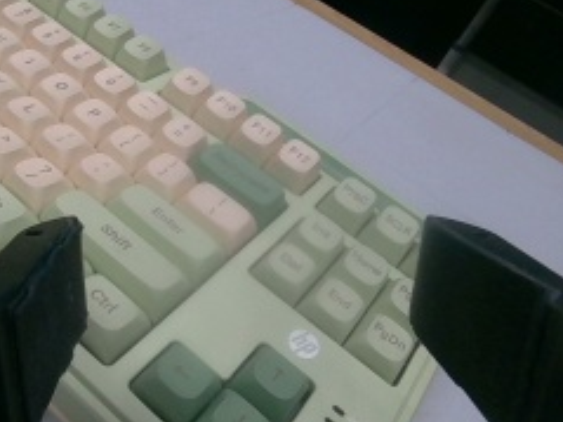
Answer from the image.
Between the spot at column 159, row 378 and the spot at column 312, row 149, the one closer to the camera is the spot at column 159, row 378.
When the spot at column 330, row 192 and the spot at column 359, row 354 are compared by camera distance, the farther is the spot at column 330, row 192.
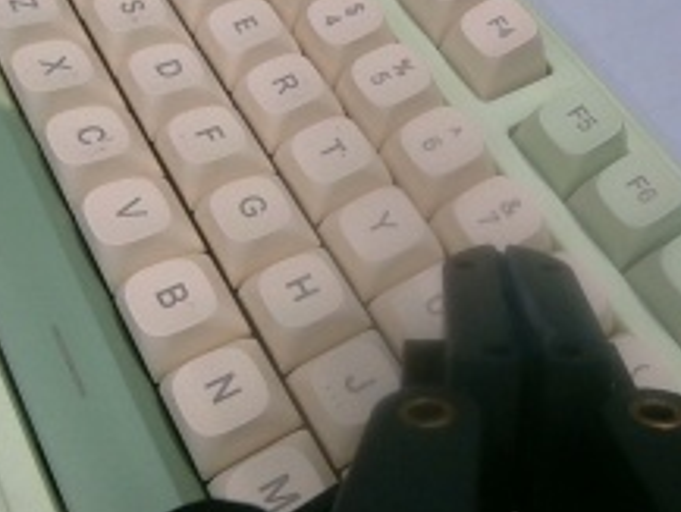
When the spot at column 547, row 422 and the spot at column 20, row 224 are compared by camera distance, the farther is the spot at column 20, row 224.
